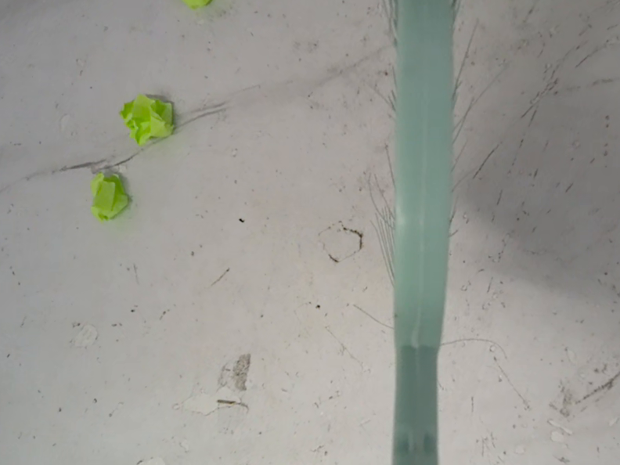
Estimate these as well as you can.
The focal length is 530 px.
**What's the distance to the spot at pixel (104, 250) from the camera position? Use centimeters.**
Approximately 34.4 cm

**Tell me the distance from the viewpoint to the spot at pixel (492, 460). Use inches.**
Approximately 9.1 in

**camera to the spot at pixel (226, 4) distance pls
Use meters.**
Approximately 0.344 m

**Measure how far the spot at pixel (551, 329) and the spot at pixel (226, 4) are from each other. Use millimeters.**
Approximately 260 mm

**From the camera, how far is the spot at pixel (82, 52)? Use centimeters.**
Approximately 38.1 cm

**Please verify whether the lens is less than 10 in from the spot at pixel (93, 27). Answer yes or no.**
No

